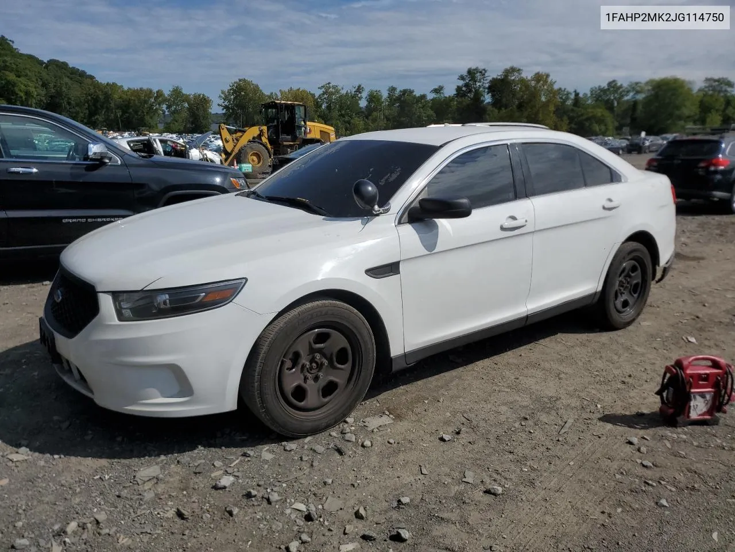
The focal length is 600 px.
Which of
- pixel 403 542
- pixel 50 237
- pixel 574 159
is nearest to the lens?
pixel 403 542

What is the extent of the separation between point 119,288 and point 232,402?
2.58 ft

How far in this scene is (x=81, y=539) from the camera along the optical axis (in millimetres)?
2531

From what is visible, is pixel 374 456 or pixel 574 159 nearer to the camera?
pixel 374 456

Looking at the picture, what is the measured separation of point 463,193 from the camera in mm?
3877

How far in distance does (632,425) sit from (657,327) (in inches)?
76.8

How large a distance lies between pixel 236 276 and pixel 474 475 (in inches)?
60.5

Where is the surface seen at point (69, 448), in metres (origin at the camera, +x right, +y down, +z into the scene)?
(-1.58, 0.91, 3.20)

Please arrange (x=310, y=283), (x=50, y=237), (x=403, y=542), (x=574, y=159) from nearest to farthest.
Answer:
1. (x=403, y=542)
2. (x=310, y=283)
3. (x=574, y=159)
4. (x=50, y=237)

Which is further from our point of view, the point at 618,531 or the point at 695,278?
the point at 695,278

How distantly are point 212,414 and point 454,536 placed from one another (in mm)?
1623

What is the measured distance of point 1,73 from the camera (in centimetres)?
7506

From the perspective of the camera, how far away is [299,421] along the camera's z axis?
3227 mm

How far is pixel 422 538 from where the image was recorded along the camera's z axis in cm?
255

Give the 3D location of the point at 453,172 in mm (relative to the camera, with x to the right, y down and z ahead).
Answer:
(551, -661, 3879)

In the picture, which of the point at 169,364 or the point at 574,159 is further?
the point at 574,159

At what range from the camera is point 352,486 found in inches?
115

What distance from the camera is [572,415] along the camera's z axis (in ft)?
12.0

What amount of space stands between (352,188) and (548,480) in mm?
1979

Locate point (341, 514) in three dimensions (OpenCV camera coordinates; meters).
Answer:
(-0.12, 1.07, 2.71)

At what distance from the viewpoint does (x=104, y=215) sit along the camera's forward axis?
6.26m

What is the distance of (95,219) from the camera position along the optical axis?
6.21 m

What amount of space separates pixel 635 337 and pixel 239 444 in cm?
337
